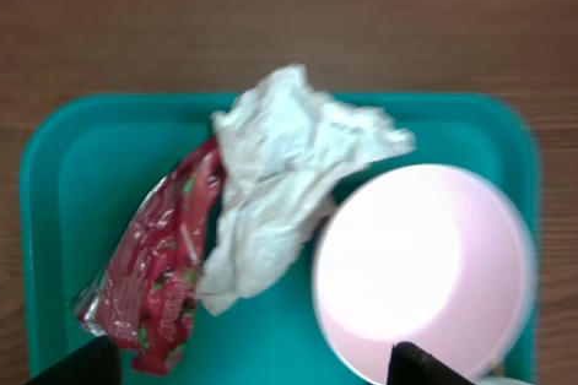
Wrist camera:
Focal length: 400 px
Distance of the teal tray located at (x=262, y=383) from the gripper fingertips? Roughly 17 centimetres
